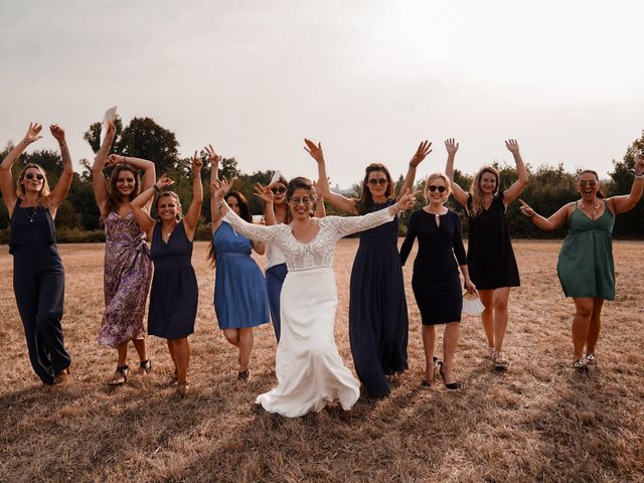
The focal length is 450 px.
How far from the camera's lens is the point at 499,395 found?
4672mm

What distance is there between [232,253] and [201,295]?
20.4 feet

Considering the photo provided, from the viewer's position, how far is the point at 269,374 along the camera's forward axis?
5574 mm

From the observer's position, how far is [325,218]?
458 cm

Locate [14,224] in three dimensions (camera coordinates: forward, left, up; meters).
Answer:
(5.23, 3.55, 0.19)

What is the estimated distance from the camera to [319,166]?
17.2 feet

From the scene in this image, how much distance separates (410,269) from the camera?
653 inches

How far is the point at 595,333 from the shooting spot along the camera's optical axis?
18.1ft

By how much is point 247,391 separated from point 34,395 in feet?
7.58

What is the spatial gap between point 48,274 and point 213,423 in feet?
8.95

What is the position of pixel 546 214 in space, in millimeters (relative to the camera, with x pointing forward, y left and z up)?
(36688, -18227, 2161)

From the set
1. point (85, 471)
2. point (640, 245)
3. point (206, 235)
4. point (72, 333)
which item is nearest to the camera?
point (85, 471)

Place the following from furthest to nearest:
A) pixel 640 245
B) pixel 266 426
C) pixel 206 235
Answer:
1. pixel 206 235
2. pixel 640 245
3. pixel 266 426

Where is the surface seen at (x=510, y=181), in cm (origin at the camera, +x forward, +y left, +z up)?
(4138, -1725, 547)

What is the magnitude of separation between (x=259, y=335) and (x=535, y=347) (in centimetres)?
422

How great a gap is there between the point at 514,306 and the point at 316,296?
6602 mm

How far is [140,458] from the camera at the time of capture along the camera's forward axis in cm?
360

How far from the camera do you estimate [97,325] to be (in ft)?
27.0

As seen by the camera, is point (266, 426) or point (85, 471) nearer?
point (85, 471)

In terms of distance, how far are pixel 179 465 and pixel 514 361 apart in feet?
14.1

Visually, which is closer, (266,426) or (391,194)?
(266,426)

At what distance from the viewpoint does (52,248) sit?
536 centimetres

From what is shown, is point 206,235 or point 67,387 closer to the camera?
point 67,387
